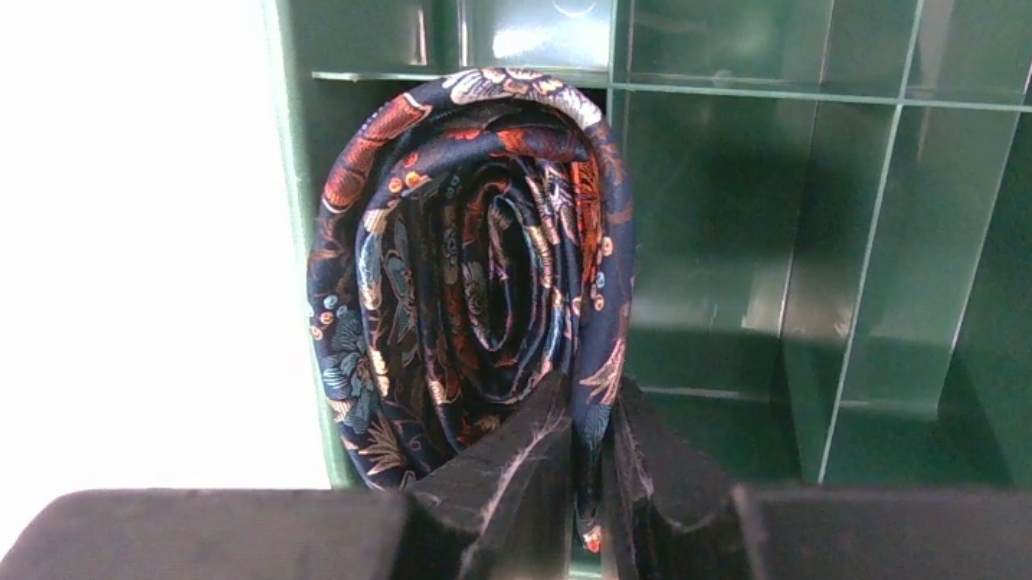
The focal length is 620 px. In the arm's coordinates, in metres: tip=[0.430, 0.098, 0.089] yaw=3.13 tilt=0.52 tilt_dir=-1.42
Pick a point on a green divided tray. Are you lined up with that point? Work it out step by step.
Green divided tray: pixel (1015, 301)
Where the gripper would land: (586, 381)
Offset right in the picture: about 0.121 m
Offset up in the picture: about 0.008 m
Picture right, in the arm's axes = (cos(yaw), sin(yaw)) = (cos(3.13), sin(3.13)) = (-1.000, 0.012)
Picture up, in the arm's axes = (-sin(yaw), cos(yaw)) = (-0.012, -1.000)
Move = offset right * picture right + offset up * picture up = 0.121 * (-1.000, 0.012) + 0.008 * (-0.012, -1.000) = (-0.121, -0.007) m
New position = tip + move = (0.430, 0.098) + (-0.121, -0.007) = (0.309, 0.091) m
Length of the move = sqrt((-0.121)^2 + (-0.007)^2) = 0.121 m
Lined up (within 0.02 m)? 0.121 >= 0.02, so no
